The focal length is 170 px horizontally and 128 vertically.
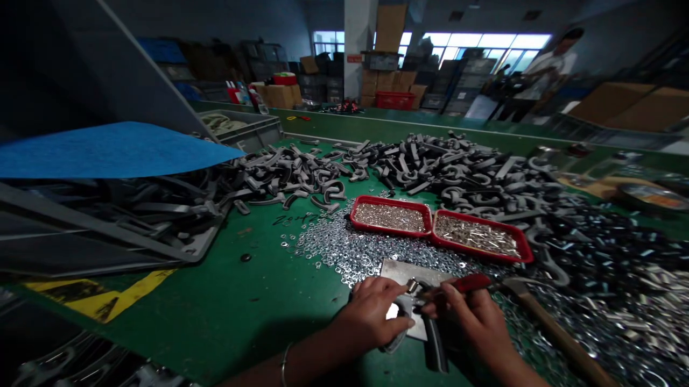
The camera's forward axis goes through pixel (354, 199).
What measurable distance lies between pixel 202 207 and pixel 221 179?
0.569ft

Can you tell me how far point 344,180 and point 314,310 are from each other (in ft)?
1.65

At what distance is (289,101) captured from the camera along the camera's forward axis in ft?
4.94

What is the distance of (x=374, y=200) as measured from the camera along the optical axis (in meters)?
0.47

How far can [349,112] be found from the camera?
1461mm

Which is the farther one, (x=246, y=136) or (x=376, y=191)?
(x=246, y=136)

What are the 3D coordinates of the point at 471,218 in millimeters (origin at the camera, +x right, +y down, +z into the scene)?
(301, 64, 433)

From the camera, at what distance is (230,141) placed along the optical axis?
2.311 feet

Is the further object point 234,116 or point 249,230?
point 234,116

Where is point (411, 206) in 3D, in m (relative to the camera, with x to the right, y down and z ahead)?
(0.158, 0.023, 0.468)

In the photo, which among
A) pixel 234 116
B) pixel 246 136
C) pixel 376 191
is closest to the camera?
pixel 376 191

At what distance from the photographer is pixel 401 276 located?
0.35m

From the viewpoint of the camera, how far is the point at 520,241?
0.39 meters

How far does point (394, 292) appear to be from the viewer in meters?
0.27

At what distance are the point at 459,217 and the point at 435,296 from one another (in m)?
0.26

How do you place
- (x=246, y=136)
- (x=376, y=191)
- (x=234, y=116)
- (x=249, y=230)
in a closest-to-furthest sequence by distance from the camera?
1. (x=249, y=230)
2. (x=376, y=191)
3. (x=246, y=136)
4. (x=234, y=116)

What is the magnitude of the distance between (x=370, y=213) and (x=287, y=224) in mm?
235

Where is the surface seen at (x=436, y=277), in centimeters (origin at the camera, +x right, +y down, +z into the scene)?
(17.2, 22.1, 35.4)

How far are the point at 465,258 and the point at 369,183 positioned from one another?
422 millimetres

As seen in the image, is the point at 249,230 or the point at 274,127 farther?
the point at 274,127

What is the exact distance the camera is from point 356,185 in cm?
63.6

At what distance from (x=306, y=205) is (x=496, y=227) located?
0.52 meters

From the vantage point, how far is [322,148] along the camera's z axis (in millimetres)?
885
